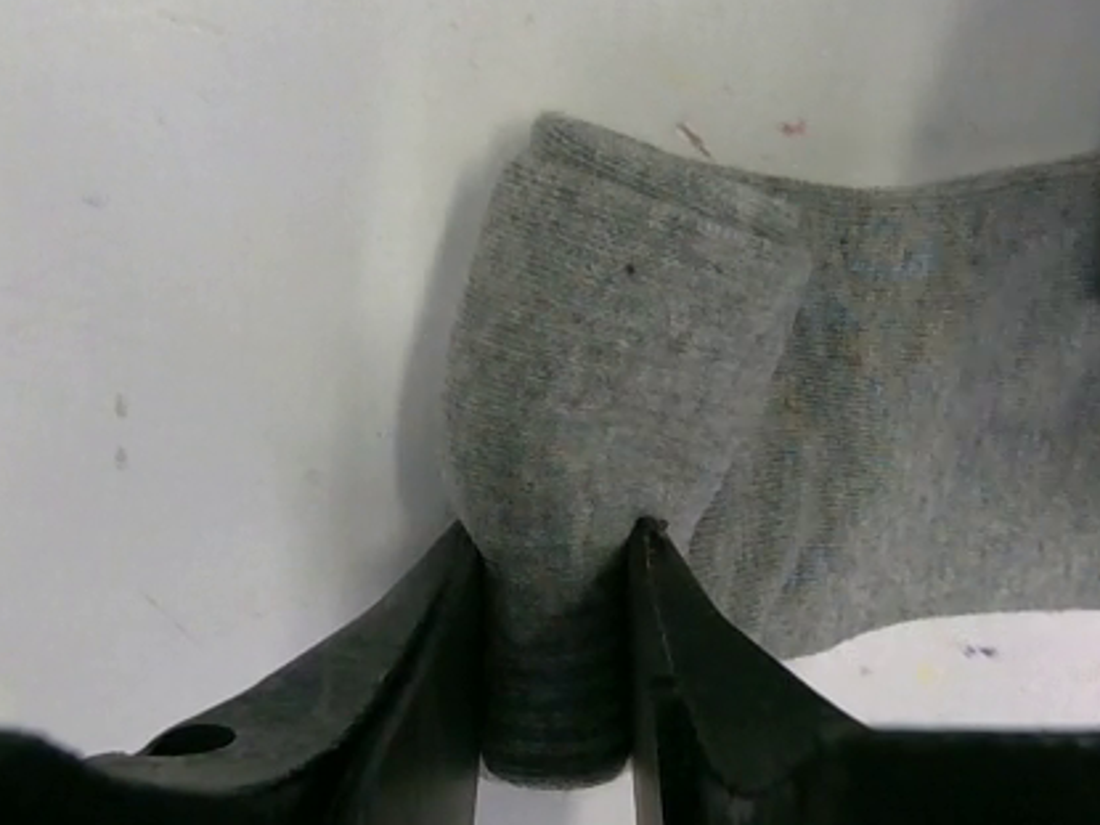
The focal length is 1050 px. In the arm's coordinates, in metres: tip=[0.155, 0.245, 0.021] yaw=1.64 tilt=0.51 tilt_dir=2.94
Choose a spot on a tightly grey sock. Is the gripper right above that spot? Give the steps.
Tightly grey sock: at (870, 393)
Where the gripper would land: (556, 543)
Error right in the image ~ 0.049 m
Error up in the image ~ 0.017 m
Image right, in the arm's axes = (cos(yaw), sin(yaw)) = (cos(1.64), sin(1.64)) = (-0.069, 0.998)
Image up, in the arm's axes = (-sin(yaw), cos(yaw)) = (-0.998, -0.069)
Move = error right * image right + error up * image up = 0.049 * (-0.069, 0.998) + 0.017 * (-0.998, -0.069) = (-0.020, 0.048) m
Target = tip + move = (0.155, 0.245) + (-0.020, 0.048) = (0.135, 0.293) m
Length of the move = sqrt((-0.020)**2 + 0.048**2) = 0.052 m
Lined up (within 0.02 m)? 0.052 >= 0.02, so no
